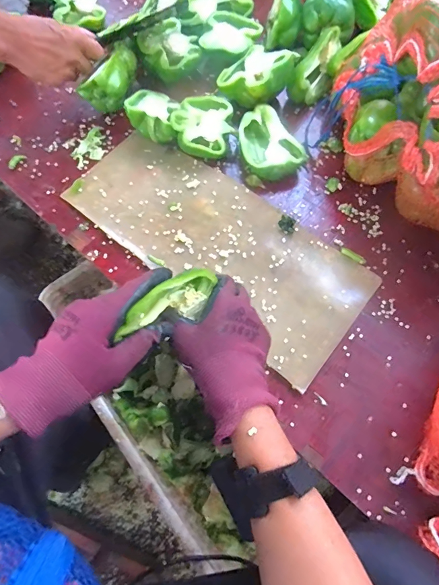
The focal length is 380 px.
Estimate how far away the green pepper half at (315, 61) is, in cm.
59.6
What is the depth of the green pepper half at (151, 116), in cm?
57.3
